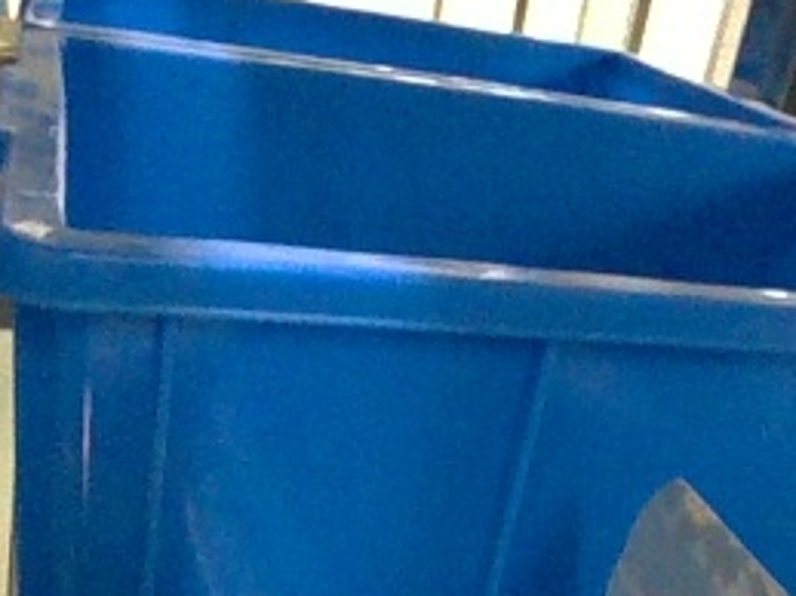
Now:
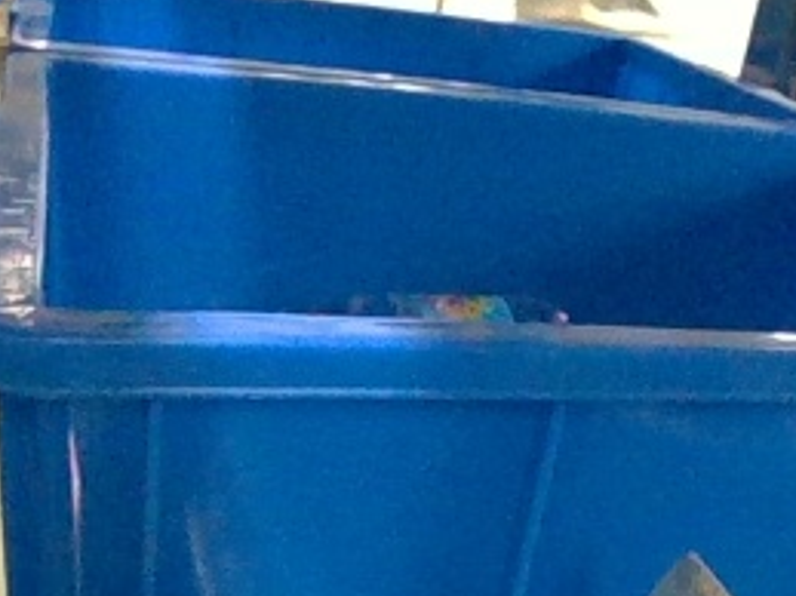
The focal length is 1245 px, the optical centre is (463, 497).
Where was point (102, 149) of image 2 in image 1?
[110, 126]
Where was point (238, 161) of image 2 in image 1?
[241, 143]
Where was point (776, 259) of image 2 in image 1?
[759, 261]
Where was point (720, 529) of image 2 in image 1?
[702, 478]
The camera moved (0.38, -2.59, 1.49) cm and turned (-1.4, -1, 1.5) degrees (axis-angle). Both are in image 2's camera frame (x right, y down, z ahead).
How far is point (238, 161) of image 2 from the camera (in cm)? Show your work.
Same point in image 1: (241, 143)
Lens distortion: small
Corrected for the turn = (241, 143) rotated by (1.4, 1, -1.5) degrees = (252, 117)
Shift in y = 117 - 161 = -44 px
Pixels from centre = 117 - 497 = -380 px
Depth = (focal length · move down - pixels from centre · move ahead) / shift = (1245 · (-2.59) - (-380) · 1.49) / (-44) = (-3224.55 - (-566.2)) / (-44) = -2658.35 / (-44) = 60.4 cm
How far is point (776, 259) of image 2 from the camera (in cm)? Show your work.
Same point in image 1: (759, 261)
Lens distortion: small
Corrected for the turn = (759, 261) rotated by (1.4, 1, -1.5) degrees = (777, 220)
Shift in y = 220 - 259 = -39 px
Pixels from centre = 220 - 497 = -277 px
Depth = (focal length · move down - pixels from centre · move ahead) / shift = (1245 · (-2.59) - (-277) · 1.49) / (-39) = (-3224.55 - (-412.73)) / (-39) = -2811.82 / (-39) = 72.1 cm
